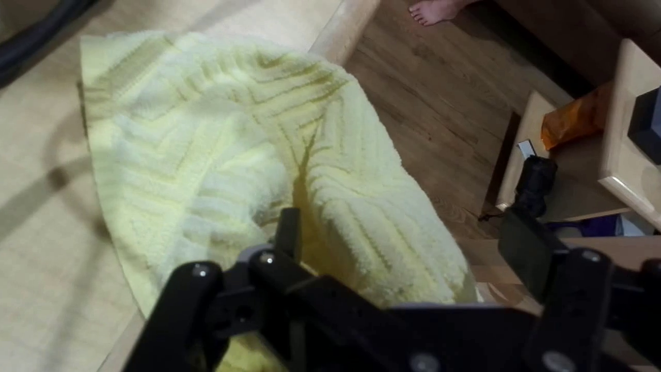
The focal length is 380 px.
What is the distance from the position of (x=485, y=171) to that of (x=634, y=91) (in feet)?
1.527

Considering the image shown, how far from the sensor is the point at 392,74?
1262 millimetres

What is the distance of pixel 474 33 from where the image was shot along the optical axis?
4.853 ft

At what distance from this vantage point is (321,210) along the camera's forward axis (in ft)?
0.545

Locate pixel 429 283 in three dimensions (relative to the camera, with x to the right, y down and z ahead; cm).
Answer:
(3.5, 3.5, 13.8)

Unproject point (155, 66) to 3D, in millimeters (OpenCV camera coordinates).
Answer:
(-86, -58, 184)

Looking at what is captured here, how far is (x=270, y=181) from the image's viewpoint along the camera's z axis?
0.613 feet

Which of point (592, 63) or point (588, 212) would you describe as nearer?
point (588, 212)

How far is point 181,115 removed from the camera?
18.8 centimetres

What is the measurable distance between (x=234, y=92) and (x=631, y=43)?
131.4 cm

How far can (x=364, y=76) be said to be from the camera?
3.983 ft

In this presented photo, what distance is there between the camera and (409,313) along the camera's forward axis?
0.094m

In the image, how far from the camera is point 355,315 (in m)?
0.085

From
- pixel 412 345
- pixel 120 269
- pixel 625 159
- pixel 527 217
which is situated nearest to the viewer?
pixel 412 345

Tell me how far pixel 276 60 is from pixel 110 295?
0.460 feet

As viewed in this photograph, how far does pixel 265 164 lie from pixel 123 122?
6.8 centimetres

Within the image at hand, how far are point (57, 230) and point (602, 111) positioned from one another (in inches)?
52.47

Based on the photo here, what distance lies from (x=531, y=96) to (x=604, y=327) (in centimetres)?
148.7

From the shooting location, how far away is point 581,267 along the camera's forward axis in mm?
109

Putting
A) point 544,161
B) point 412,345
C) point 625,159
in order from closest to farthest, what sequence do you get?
point 412,345, point 625,159, point 544,161

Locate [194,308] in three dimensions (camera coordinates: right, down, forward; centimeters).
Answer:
(-3.4, 3.0, 9.3)

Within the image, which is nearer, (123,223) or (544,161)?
(123,223)

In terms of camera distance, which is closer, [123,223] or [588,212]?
[123,223]
